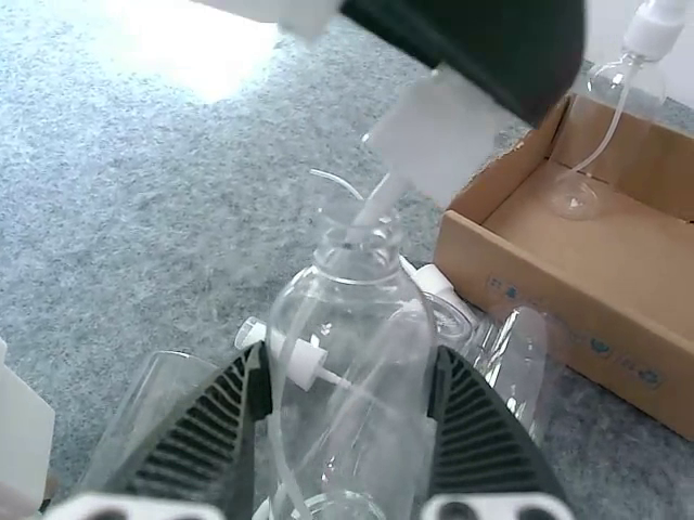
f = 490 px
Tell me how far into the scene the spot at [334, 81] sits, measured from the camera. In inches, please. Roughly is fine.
19 inches, roughly.
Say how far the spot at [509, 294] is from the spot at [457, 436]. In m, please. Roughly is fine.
Estimated: 0.21 metres.
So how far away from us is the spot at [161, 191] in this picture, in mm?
About 383 millimetres.
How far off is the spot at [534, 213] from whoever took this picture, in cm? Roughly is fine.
Somewhere near 39 centimetres.
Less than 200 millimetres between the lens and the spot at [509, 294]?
no
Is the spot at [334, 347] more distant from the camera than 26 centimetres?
no
